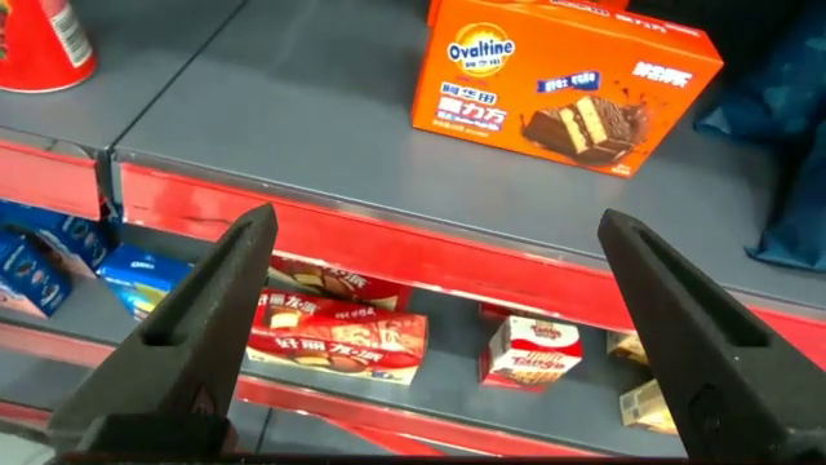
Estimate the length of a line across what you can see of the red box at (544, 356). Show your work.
Actual size ≈ 12.6 cm
Endpoints: (485, 348), (580, 361)
Apparent size = √((580 - 485)² + (361 - 348)²) = 96 px
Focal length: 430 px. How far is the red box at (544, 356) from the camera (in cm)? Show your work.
Depth = focal length · actual size / apparent size = 430 · 12.6 / 96 = 56.4 cm
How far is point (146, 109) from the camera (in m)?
0.284
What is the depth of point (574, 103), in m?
0.283
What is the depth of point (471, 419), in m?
0.603
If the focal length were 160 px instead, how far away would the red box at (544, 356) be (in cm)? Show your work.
Depth = focal length · actual size / apparent size = 160 · 12.6 / 96 = 21.0 cm
